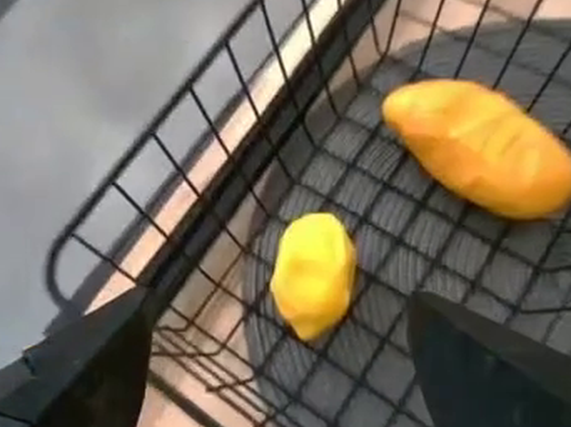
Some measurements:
The maximum extent of the fruit at pixel 314,271 is roughly 7 centimeters.
The camera sees the fruit at pixel 314,271 at a depth of 29 centimeters.
The physical width of the fruit at pixel 314,271 comes out to 4 centimeters.
